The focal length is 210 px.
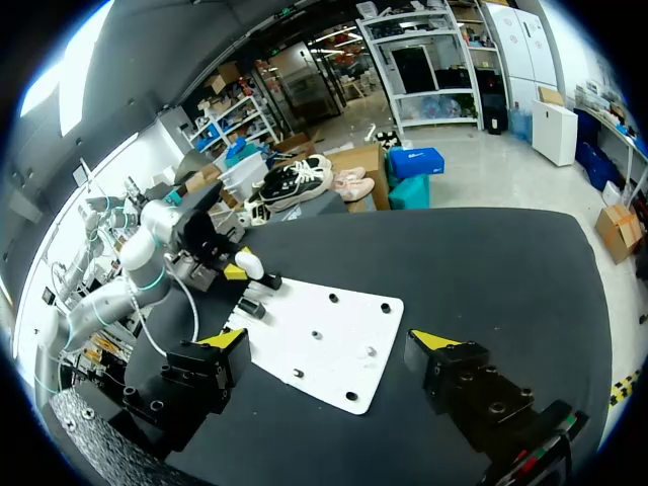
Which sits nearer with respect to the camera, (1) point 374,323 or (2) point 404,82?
(1) point 374,323

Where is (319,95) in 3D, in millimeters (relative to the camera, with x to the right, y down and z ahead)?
(-213, -3713, 3994)

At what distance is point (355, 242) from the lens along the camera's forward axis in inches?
15.24

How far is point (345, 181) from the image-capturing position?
92.0cm

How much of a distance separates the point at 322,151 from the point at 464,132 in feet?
6.860

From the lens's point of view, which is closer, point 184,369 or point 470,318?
point 184,369

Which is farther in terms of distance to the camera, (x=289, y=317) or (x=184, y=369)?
(x=289, y=317)

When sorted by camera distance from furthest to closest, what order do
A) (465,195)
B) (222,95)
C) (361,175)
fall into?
(222,95)
(465,195)
(361,175)

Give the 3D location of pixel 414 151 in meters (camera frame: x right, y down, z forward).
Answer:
(0.562, -0.674, 1.201)

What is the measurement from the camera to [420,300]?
26.5cm

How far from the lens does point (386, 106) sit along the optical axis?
3.599m

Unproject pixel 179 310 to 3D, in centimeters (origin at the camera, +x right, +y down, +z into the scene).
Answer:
(-42.1, 15.9, 48.3)

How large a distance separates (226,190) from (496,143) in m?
2.958

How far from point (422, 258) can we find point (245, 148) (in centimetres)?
274.8

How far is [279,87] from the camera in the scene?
9.289ft

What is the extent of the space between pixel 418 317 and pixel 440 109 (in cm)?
308.1

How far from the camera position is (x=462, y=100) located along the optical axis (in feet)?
6.031

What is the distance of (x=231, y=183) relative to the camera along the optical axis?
65.62 inches

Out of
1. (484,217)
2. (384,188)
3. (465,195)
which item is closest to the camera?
(484,217)

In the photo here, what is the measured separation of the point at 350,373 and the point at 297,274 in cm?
21.1

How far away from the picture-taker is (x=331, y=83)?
400.1 centimetres

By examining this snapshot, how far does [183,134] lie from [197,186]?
11.292 feet

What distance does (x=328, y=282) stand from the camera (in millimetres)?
350
